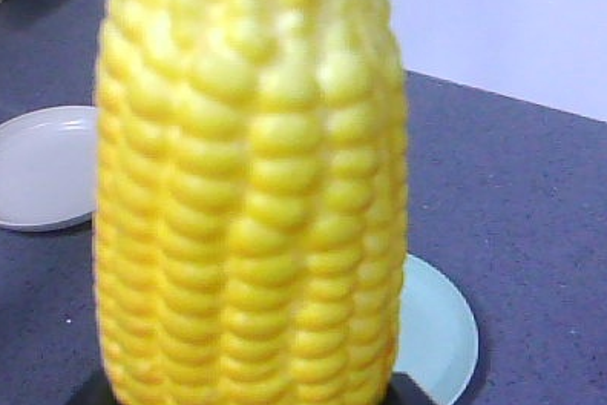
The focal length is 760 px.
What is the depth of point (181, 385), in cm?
9.2
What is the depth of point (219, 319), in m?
0.087
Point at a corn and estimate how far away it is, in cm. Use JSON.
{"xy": [252, 183], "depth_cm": 7.8}
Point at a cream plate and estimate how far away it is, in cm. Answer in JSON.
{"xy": [28, 175], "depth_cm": 82.7}
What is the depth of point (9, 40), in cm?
104.7
